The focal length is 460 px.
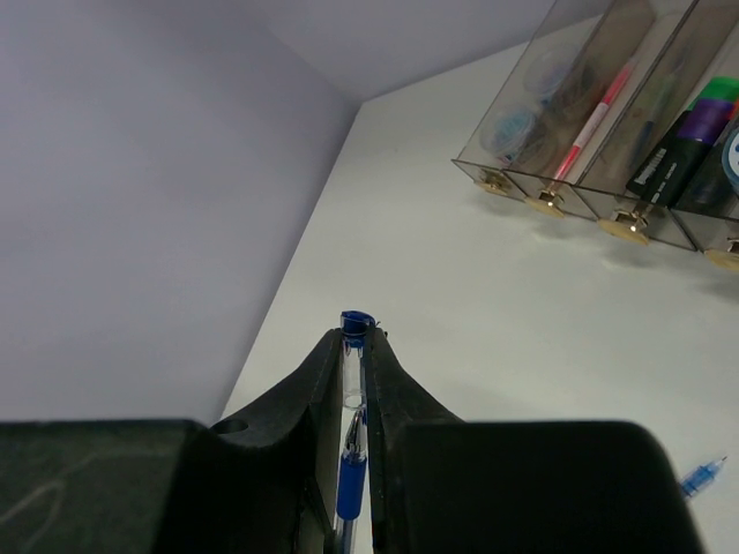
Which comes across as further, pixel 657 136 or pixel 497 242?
pixel 497 242

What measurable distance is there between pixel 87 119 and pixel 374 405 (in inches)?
28.89

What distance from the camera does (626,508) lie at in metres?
0.029

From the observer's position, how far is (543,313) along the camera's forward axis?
1.314 feet

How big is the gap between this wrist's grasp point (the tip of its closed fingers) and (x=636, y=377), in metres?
0.266

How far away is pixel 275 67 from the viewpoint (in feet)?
2.615

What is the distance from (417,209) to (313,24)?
37.3 centimetres

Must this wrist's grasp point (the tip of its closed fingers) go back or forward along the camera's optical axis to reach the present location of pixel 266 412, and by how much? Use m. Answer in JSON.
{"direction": "back", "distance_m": 0.067}

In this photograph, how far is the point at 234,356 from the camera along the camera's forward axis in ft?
2.629

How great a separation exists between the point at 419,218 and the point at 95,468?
0.573 m

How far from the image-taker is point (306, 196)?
854 millimetres

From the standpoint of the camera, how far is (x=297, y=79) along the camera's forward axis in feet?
2.701

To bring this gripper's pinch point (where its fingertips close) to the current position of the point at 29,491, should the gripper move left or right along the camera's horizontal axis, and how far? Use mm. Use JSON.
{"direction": "left", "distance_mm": 18}

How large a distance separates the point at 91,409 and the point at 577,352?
26.81 inches

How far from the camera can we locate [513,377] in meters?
0.395

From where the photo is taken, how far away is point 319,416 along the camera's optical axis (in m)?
0.091

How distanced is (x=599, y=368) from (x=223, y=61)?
0.720 m

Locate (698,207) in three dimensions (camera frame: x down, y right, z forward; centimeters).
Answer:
(-5.0, 22.1, 30.5)

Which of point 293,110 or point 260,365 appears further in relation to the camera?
point 293,110

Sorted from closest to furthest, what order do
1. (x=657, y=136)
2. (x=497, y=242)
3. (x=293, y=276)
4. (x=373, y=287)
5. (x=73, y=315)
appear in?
1. (x=657, y=136)
2. (x=497, y=242)
3. (x=373, y=287)
4. (x=73, y=315)
5. (x=293, y=276)

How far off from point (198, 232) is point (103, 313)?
18.7 centimetres

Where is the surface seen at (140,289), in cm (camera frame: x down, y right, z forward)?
(1.4, -36.0, 70.5)

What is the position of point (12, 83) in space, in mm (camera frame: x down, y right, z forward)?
(-259, -473, 594)

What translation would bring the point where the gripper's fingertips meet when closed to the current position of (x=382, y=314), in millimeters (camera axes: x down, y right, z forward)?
(23, 19, 414)

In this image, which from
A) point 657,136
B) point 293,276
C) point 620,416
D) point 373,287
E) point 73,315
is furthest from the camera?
point 293,276

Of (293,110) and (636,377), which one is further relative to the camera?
(293,110)

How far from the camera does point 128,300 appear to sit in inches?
27.43
